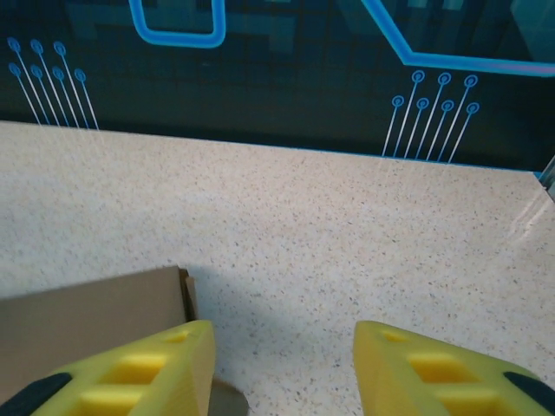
dist the back wall at (277, 69) to the surface at (183, 103)?
Answer:
About 16.6 cm, straight-line.
Depth of the back wall at (277, 69) from the viewer?
Answer:
49.8 cm, roughly.
The surface at (439, 345) vs the surface at (517, 82): is the first one nearer the camera? True or false?
Answer:
True.
The surface at (151, 237) vs the surface at (538, 362), which is nearer the lens?
Answer:
I'd say the surface at (538, 362).
Find the depth of the surface at (183, 103).
Answer:
55.2 cm.
Does the surface at (492, 198) sit beyond the 20 cm mark from the camera? True or false?
Answer:
True.
Please give distance of the surface at (151, 237) from the surface at (517, 82).
Answer:
That's roughly 53.3 cm.
How far off is the surface at (381, 105) from whoever took this picture?
Answer:
The camera is 51.5 cm from the surface at (381, 105).
